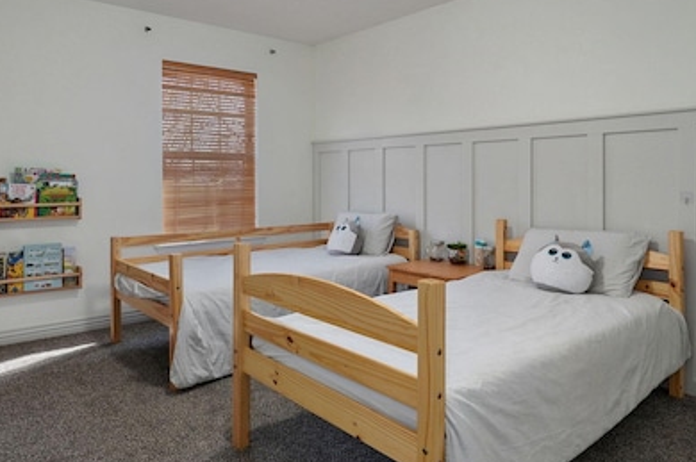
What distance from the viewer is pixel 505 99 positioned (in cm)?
334

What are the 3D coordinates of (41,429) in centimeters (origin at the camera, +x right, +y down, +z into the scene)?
(-138, 88, 230)

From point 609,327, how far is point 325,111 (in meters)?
3.27

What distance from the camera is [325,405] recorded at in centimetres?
175

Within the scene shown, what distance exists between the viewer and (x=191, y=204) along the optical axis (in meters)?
4.12

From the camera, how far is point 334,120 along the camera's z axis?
463 cm

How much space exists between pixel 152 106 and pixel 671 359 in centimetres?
370

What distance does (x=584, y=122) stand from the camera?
9.73 ft

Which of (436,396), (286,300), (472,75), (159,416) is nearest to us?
(436,396)

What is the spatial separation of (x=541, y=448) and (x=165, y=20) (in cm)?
377

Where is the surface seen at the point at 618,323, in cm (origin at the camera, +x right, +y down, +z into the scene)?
(114, 38, 221)

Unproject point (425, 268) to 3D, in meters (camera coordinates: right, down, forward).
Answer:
(0.52, 0.24, 3.46)

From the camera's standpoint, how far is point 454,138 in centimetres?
363

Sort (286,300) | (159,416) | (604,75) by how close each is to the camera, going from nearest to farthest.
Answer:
(286,300) < (159,416) < (604,75)

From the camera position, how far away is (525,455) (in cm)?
165

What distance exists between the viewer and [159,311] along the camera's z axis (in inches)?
113

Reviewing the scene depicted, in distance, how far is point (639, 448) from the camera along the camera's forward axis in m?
2.23

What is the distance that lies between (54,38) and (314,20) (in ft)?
6.35

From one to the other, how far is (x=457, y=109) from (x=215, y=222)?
2206mm

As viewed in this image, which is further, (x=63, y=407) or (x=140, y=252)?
(x=140, y=252)

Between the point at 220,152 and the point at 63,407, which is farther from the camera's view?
the point at 220,152

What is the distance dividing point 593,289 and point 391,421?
1638 millimetres
